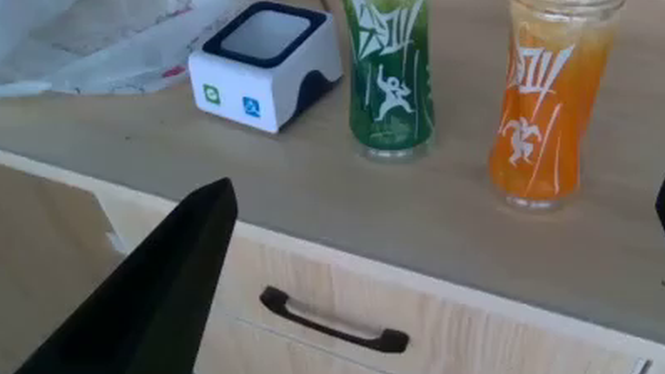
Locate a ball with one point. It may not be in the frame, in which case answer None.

None

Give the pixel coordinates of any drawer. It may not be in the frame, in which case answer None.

(465, 364)

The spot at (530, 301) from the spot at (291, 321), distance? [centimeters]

21.5cm

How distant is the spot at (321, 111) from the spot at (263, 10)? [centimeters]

11.1cm

